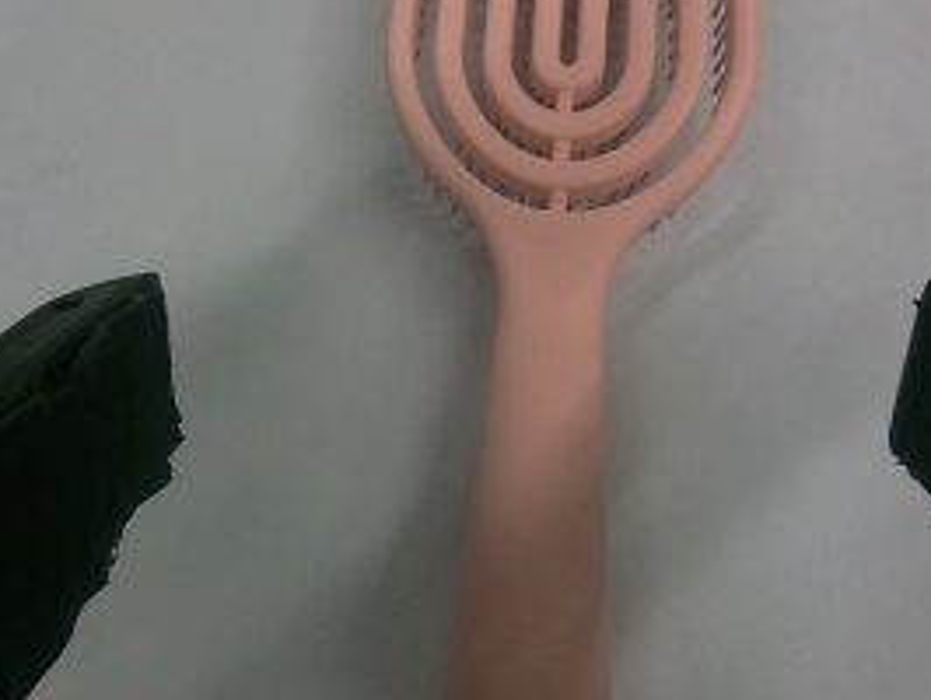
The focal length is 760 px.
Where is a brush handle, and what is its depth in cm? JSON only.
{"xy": [530, 645], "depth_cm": 11.8}
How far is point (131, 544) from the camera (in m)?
0.160
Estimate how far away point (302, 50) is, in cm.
19.2
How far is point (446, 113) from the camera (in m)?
0.166
